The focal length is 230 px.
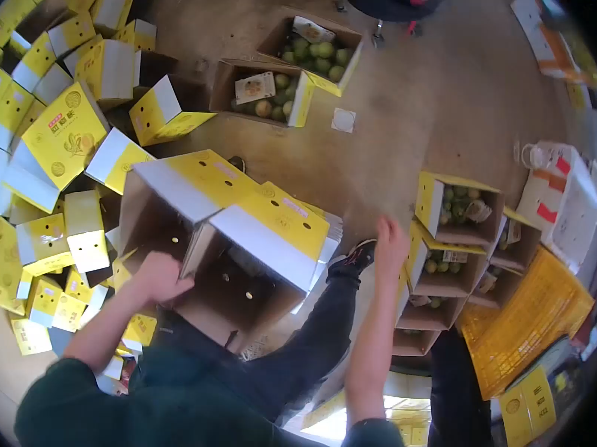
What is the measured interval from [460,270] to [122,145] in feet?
4.305

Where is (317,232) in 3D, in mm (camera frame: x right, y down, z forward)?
(39, 19, 478)

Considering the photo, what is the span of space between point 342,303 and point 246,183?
0.514m

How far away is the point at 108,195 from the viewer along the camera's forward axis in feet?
2.434

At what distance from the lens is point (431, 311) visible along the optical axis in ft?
2.803

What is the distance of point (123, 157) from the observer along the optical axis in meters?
0.563

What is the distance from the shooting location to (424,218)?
2.439 ft

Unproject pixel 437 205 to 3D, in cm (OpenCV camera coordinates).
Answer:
(44.9, -5.6, 63.9)

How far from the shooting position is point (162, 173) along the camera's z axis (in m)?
0.366

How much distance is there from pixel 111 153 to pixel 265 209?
555 millimetres

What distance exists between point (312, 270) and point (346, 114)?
684mm

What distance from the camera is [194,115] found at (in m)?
0.758

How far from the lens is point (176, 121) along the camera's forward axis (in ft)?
2.325

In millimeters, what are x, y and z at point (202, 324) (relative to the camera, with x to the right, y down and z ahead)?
(-211, 231, 446)

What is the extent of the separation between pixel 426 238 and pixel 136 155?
40.73 inches

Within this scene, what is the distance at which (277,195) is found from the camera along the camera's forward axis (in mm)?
507

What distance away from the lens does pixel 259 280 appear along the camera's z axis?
634mm

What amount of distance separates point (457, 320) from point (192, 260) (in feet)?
3.994
